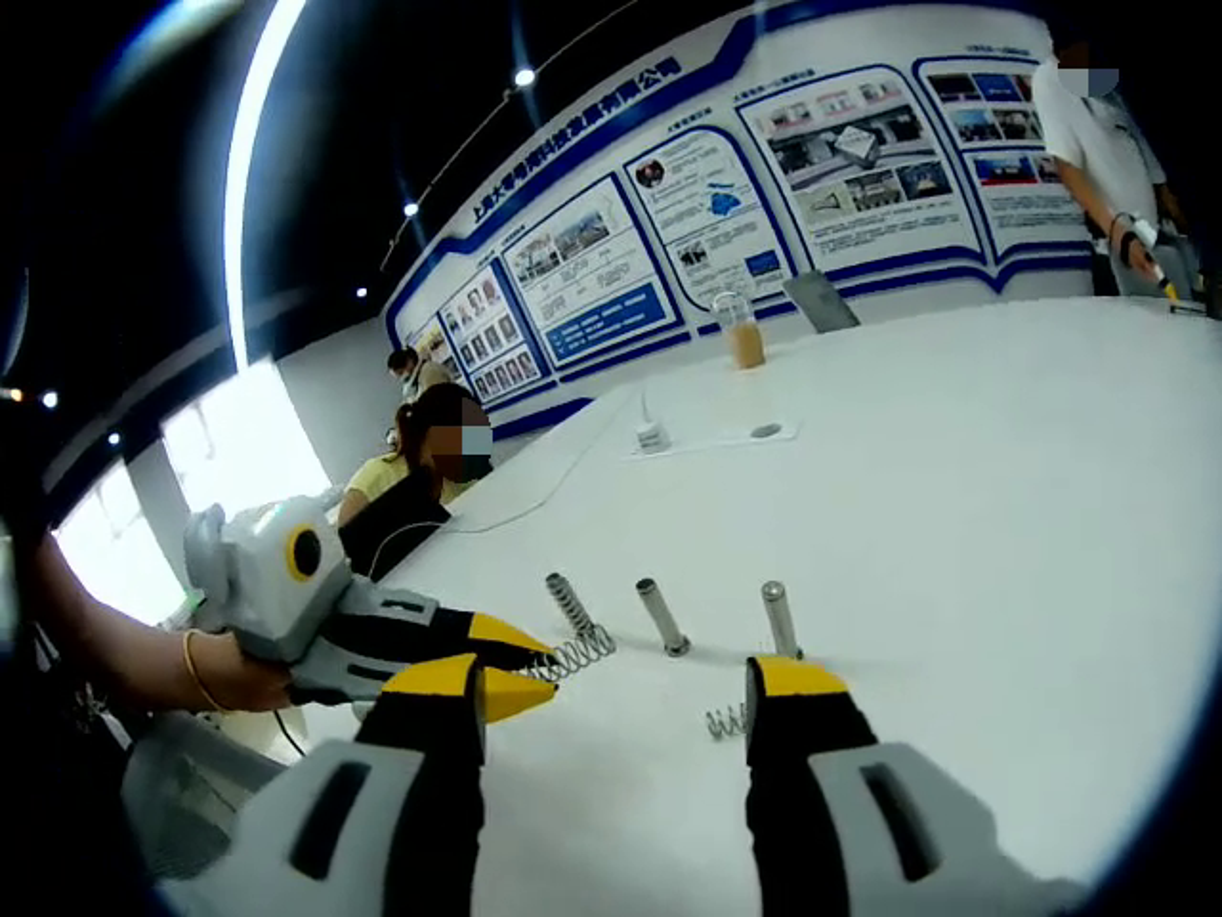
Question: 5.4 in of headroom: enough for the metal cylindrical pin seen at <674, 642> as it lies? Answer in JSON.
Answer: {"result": true}

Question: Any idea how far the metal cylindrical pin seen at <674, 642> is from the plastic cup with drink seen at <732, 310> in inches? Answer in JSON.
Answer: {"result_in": 29.8}

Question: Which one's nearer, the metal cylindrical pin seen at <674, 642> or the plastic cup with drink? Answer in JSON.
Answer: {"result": "metal cylindrical pin"}

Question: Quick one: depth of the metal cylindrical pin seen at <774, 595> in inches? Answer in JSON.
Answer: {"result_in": 6.8}

